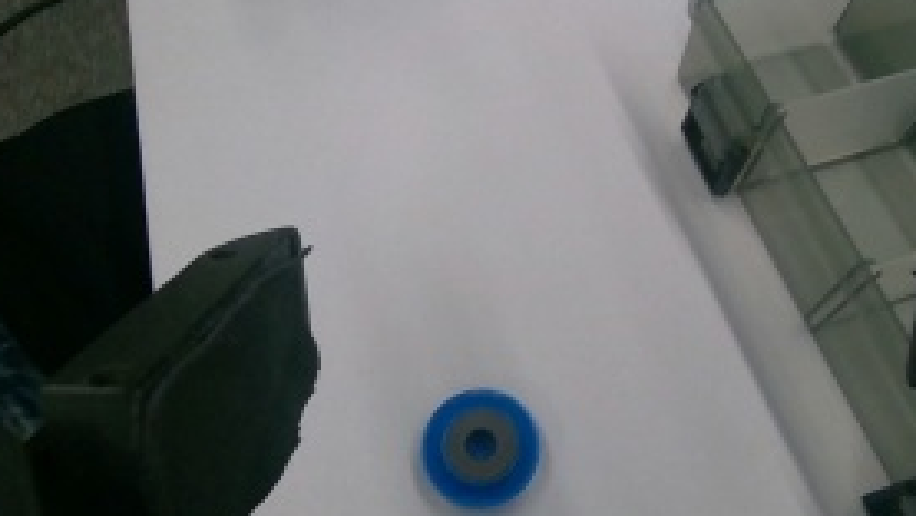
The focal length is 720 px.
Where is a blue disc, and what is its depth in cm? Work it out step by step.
Position in the image: (481, 434)
Edges: (481, 391), (481, 507)
Size in the image = 507 − 391 = 116 px
Physical size ≈ 2.8 cm
Distance from the camera = focal length × physical size ÷ size in the image = 720 × 2.8 ÷ 116 = 17.4 cm
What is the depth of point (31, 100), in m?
0.938
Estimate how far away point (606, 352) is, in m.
0.200
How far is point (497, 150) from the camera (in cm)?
22.9
